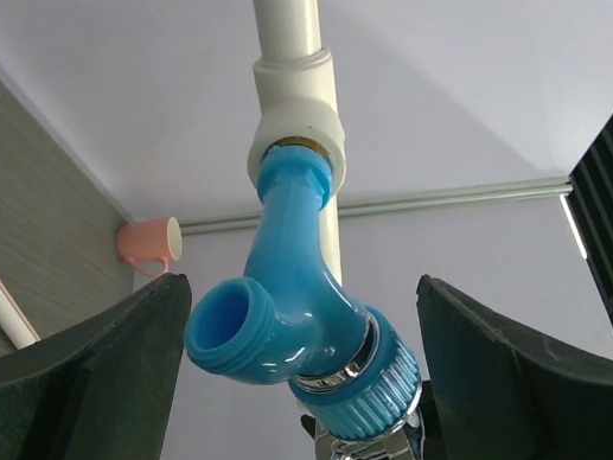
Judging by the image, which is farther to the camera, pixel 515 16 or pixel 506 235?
pixel 506 235

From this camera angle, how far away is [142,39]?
601mm

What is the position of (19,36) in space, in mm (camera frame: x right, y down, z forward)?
(-358, -242, 579)

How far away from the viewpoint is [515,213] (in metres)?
0.989

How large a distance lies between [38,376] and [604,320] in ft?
3.344

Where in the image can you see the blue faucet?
(288,321)

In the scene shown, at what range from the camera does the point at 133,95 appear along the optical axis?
0.683 metres

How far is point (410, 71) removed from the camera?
2.260ft

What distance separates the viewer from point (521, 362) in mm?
79

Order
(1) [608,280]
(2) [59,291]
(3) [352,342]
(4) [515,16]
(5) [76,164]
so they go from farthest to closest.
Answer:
(1) [608,280]
(5) [76,164]
(2) [59,291]
(4) [515,16]
(3) [352,342]

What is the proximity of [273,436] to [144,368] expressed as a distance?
31.41 inches

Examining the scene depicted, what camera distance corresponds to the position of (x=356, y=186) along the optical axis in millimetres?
941

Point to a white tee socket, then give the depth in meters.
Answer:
[298,108], 0.182 meters

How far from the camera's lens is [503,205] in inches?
39.35

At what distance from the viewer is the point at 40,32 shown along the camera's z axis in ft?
1.896

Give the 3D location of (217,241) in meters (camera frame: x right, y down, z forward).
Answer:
(-0.194, 0.025, 1.022)

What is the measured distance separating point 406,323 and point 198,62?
596 mm

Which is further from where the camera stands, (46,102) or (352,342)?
(46,102)

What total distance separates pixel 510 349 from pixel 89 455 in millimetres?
79
